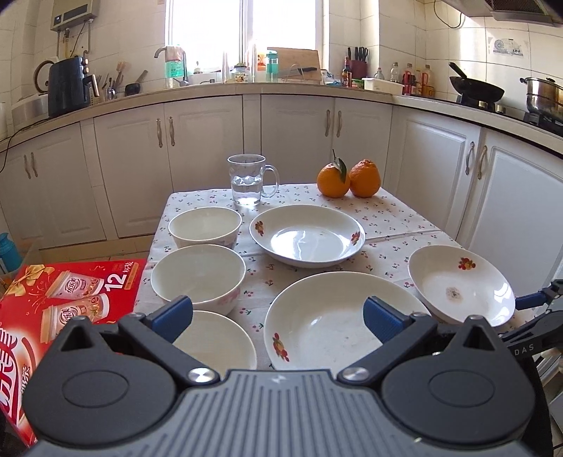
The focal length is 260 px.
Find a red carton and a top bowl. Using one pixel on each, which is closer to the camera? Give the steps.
Red carton: pixel (61, 284), depth: about 33.8 cm
Top bowl: pixel (210, 224), depth: about 41.1 cm
Compare the depths: 33.8 < 41.1
Closer to the camera: red carton
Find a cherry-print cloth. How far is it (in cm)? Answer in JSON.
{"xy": [396, 230], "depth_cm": 47.8}
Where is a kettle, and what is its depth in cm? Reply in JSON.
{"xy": [77, 97], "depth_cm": 87.0}
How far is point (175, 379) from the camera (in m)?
0.060
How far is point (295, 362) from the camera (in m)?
0.228
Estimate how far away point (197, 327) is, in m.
0.219
